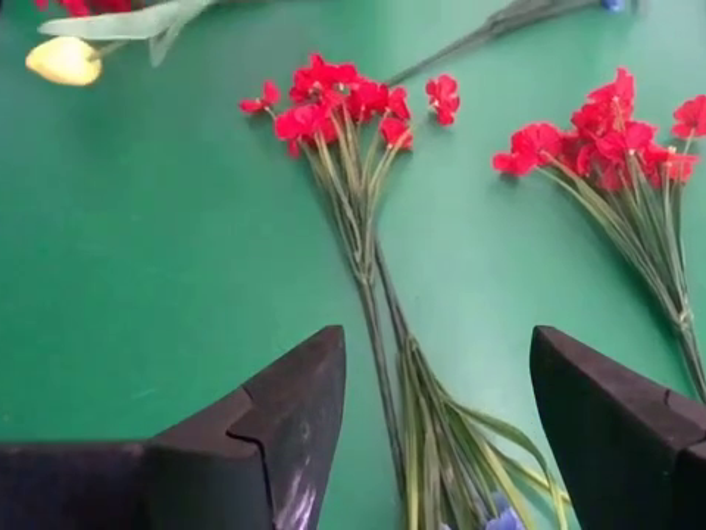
Question: What's the z-distance of the spot at (366, 28) from the camera (meters)? Round it.
Answer: Roughly 0.45 m.

Question: What's the z-distance of the spot at (253, 230) from the camera (meters)? Round it.
Answer: Roughly 0.34 m.

Question: What's the z-distance of the spot at (208, 196) from the camera (meters)? Round it.
Answer: Roughly 0.36 m.

Question: What's the z-distance of the spot at (447, 349) from the camera (meters)? Round it.
Answer: Roughly 0.28 m.

Question: What's the z-distance of the spot at (216, 243) from the camera (meters)? Round it.
Answer: Roughly 0.34 m.

Question: What's the z-distance of the spot at (497, 420) from the camera (meters)? Round it.
Answer: Roughly 0.25 m.

